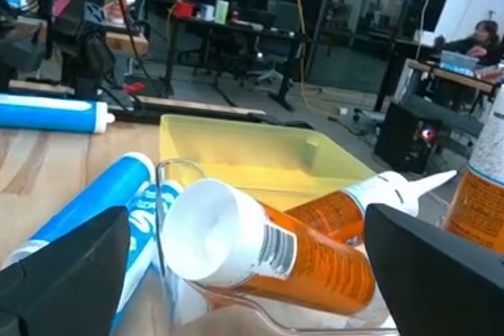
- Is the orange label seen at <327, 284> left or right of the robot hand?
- Right.
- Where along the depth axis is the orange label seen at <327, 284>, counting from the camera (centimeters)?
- Approx. 22.8 centimetres.
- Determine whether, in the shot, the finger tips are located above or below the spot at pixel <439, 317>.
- Above.
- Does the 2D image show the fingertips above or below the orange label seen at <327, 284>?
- Above.
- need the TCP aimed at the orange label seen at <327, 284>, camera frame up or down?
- Down.
